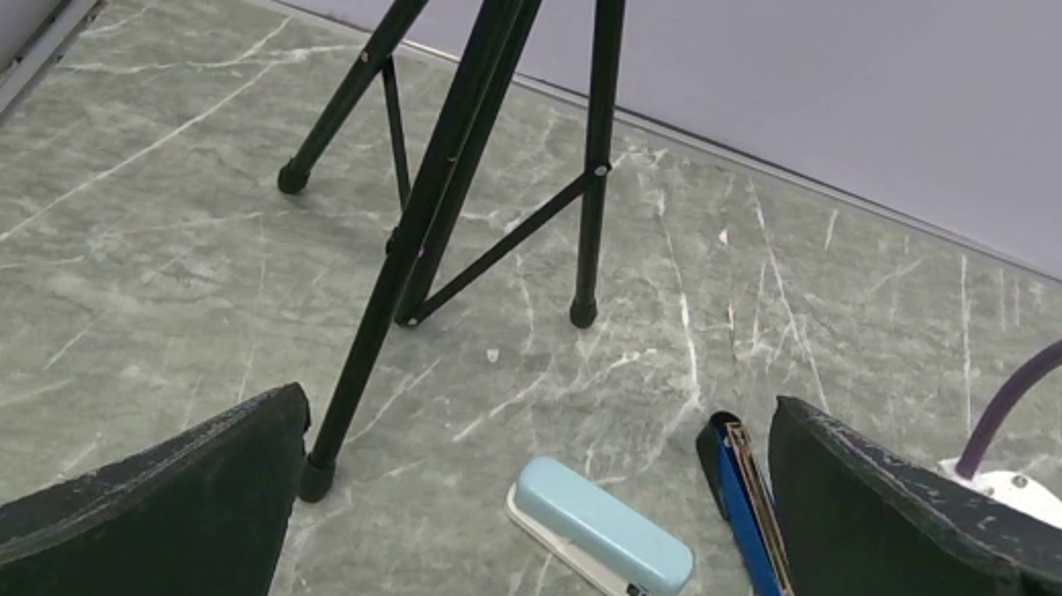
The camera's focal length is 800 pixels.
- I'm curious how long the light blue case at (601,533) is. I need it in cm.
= 10.2
